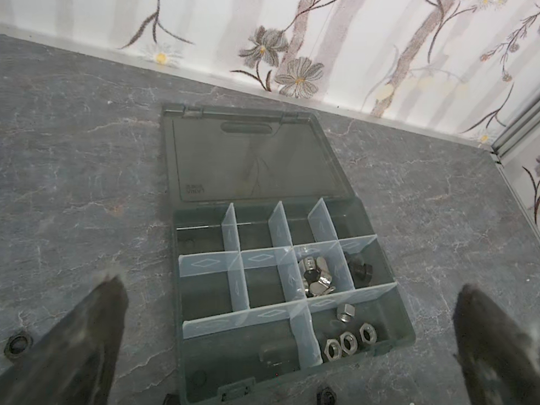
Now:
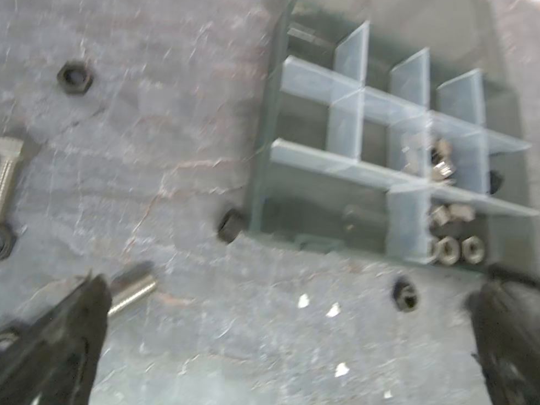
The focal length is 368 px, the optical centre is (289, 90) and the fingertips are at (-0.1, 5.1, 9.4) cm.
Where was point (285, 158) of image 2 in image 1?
[196, 333]
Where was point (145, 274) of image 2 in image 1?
out of view
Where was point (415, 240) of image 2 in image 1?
[313, 350]
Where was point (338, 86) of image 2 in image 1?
[227, 256]
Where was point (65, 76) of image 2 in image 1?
[10, 348]
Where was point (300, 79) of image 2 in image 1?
[196, 264]
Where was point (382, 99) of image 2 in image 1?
[259, 251]
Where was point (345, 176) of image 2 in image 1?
[250, 323]
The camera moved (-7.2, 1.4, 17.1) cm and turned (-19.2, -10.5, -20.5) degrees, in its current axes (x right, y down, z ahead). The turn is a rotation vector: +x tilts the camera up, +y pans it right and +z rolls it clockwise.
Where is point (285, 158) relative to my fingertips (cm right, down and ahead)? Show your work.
Same point in image 1: (196, 333)
Lens distortion: small, but non-square pixels can throw off triangulation
Depth ≈ 31.0 cm
Right of the camera ≈ -0.3 cm
Down from the camera ≈ 5.4 cm
Offset = (right, down, depth) - fingertips = (-0.3, 5.4, 31.0) - (-0.1, 5.1, 9.4) = (-0.2, 0.3, 21.6) cm
Would closing now pinch that exact spot? no
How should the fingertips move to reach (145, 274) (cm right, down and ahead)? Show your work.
Same point in image 1: out of view, so can't triangulate
Depth ≈ 26.4 cm
Right of the camera ≈ -10.4 cm
Down from the camera ≈ 12.4 cm
Offset = (right, down, depth) - fingertips = (-10.4, 12.4, 26.4) - (-0.1, 5.1, 9.4) = (-10.3, 7.3, 17.0) cm
Would closing now pinch that exact spot? no
